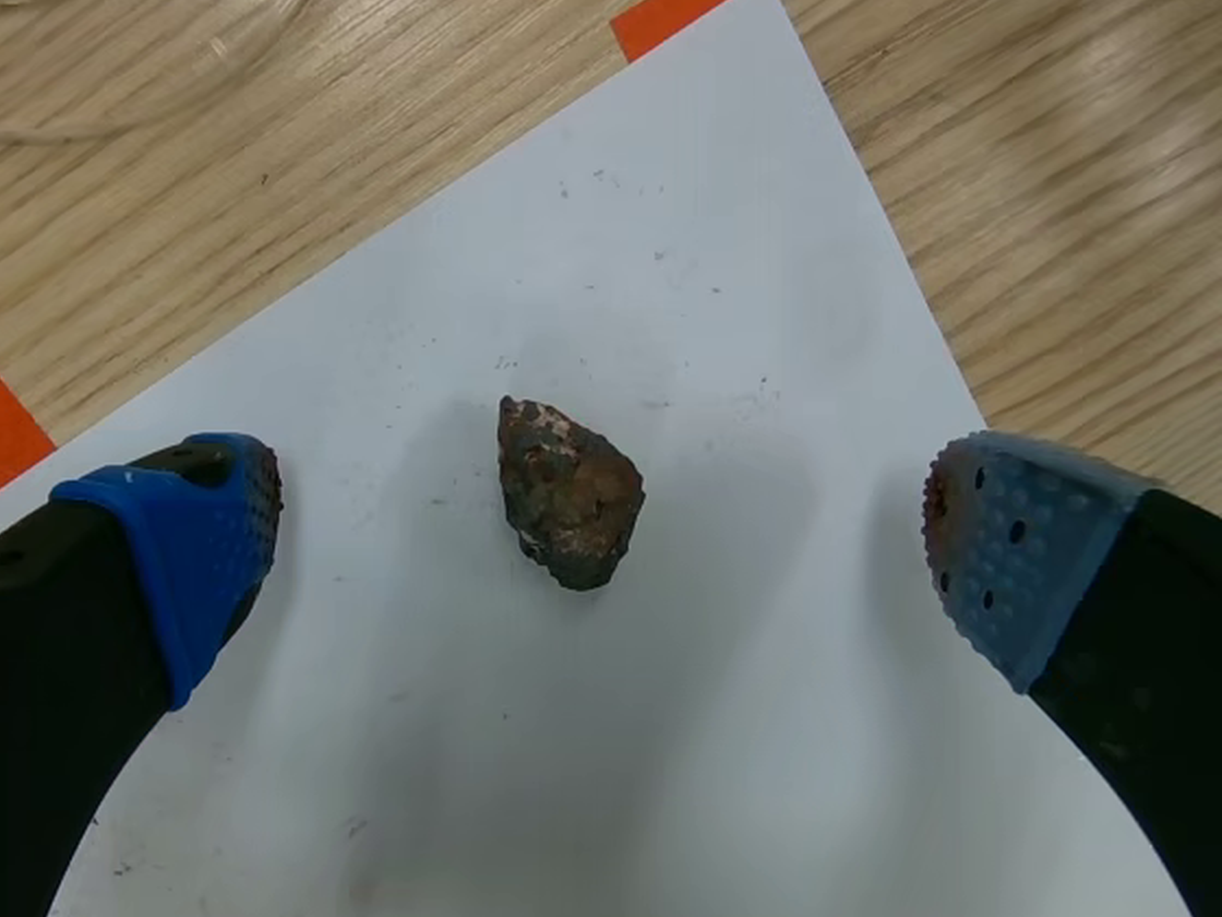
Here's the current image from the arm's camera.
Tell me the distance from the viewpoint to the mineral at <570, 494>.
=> 117 millimetres
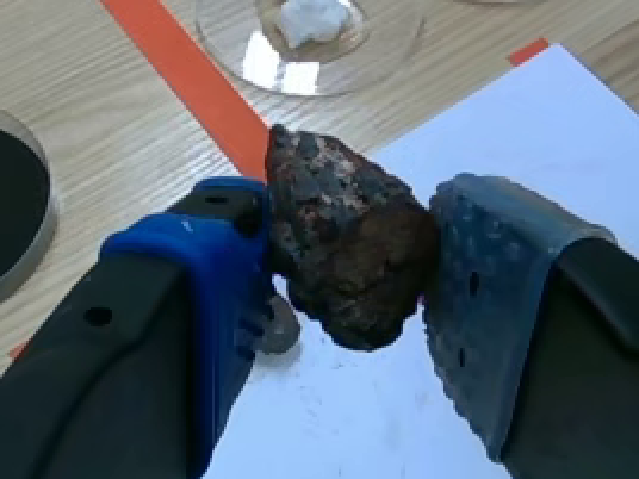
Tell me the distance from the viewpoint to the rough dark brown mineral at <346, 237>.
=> 135 millimetres
